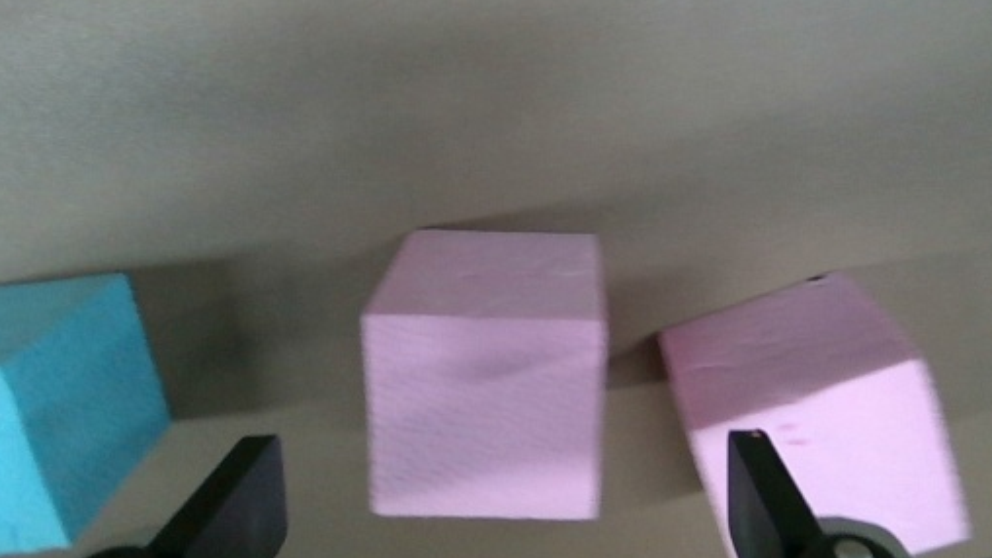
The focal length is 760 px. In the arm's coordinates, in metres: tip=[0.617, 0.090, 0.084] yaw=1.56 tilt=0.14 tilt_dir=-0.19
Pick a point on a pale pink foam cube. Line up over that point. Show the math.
Pale pink foam cube: pixel (489, 369)
Where the gripper would land: (515, 380)
Gap right in the image ≈ -0.007 m
Gap up in the image ≈ 0.003 m
Image right, in the arm's axes = (cos(yaw), sin(yaw)) = (cos(1.56), sin(1.56)) = (0.011, 1.000)
Image up, in the arm's axes = (-sin(yaw), cos(yaw)) = (-1.000, 0.011)
Move = gap right × image right + gap up × image up = -0.007 × (0.011, 1.000) + 0.003 × (-1.000, 0.011) = (-0.003, -0.007) m
Goal = tip + move = (0.617, 0.090) + (-0.003, -0.007) = (0.614, 0.083) m
Distance to move = √((-0.003)² + (-0.007)²) = 0.008 m
Lined up already (within 0.02 m)? 0.008 < 0.02, so yes
